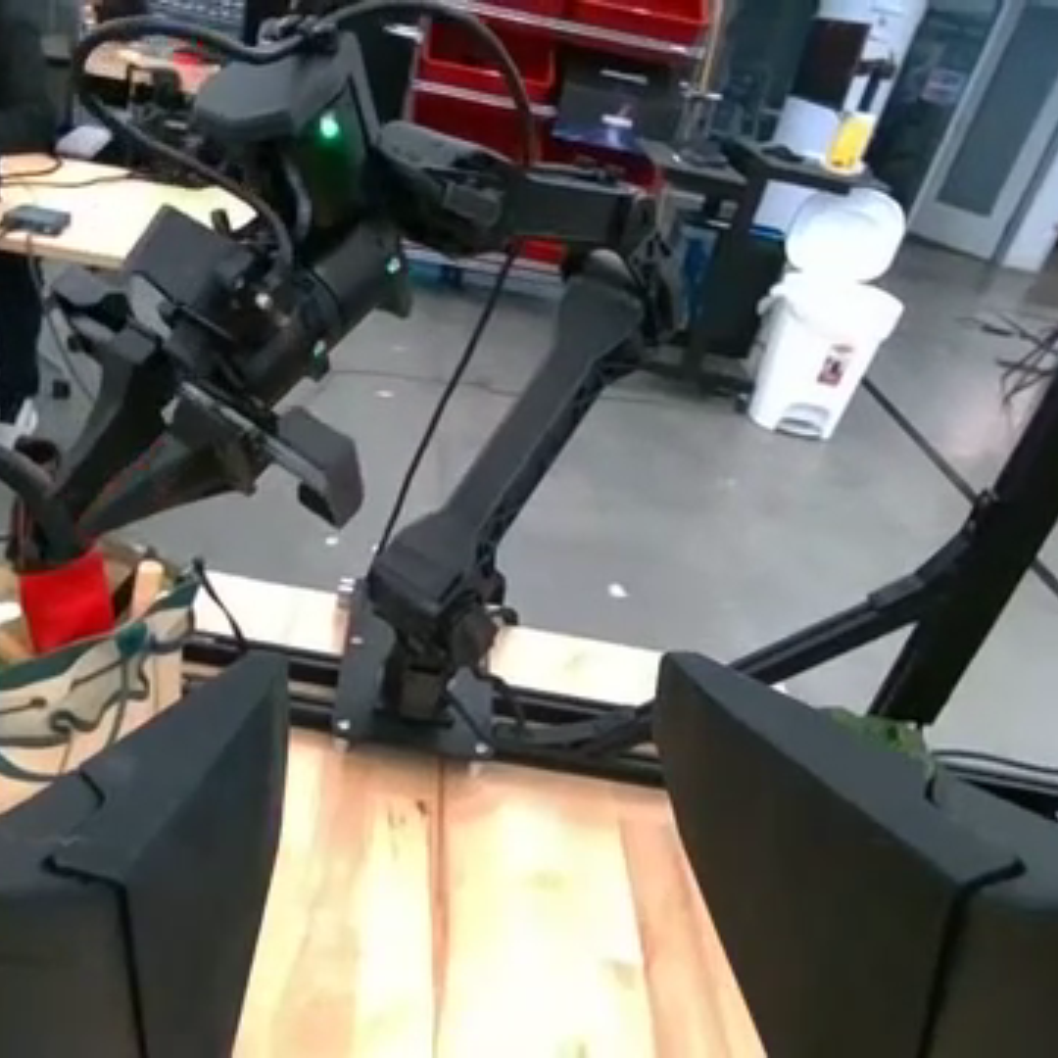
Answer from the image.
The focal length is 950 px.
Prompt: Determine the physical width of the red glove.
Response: 5.5 cm

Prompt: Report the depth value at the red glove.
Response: 60.0 cm

